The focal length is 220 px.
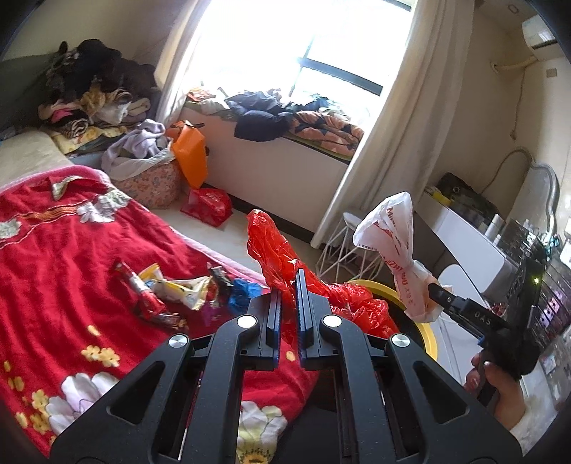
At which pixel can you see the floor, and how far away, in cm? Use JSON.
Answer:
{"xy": [205, 232], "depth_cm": 130.2}

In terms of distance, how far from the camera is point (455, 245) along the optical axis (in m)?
0.692

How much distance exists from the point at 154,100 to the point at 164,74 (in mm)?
226

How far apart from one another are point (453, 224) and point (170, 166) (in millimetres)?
1569

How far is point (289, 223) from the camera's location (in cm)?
161.8

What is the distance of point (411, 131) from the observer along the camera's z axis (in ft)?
3.488

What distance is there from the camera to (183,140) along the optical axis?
3.983 feet

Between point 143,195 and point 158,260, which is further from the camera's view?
point 143,195

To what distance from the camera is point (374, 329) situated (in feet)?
0.432

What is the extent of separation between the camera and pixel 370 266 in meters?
1.206

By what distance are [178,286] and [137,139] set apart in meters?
1.247

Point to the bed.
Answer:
[53, 250]

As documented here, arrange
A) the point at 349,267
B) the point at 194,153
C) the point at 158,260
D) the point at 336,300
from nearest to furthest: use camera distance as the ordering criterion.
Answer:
the point at 336,300, the point at 158,260, the point at 194,153, the point at 349,267

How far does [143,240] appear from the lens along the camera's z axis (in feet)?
1.102

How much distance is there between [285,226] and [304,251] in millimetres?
250

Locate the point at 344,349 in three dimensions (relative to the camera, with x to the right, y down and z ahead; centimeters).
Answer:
(1.9, 3.9, 6.1)

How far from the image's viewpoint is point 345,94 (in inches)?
68.57

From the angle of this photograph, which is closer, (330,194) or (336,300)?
(336,300)

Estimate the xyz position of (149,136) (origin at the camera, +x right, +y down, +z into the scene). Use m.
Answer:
(-0.851, -0.571, 1.100)
